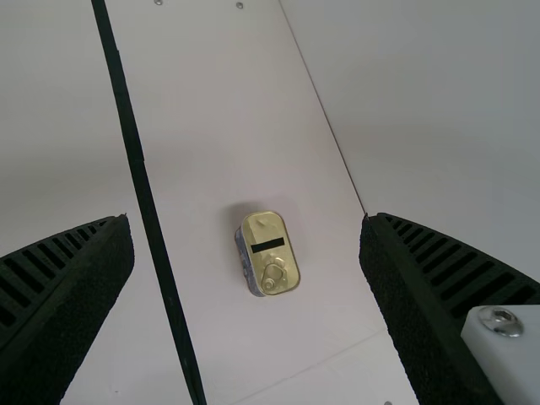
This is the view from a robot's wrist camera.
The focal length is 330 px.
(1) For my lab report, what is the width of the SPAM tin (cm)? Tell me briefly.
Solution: The SPAM tin is roughly 6.3 cm across.
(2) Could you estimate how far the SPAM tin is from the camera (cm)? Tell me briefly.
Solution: Along the camera's viewing axis, the SPAM tin is 39.8 cm out.
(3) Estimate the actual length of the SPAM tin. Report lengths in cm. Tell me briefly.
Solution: Measured end to end, the SPAM tin is approximately 10.0 cm.
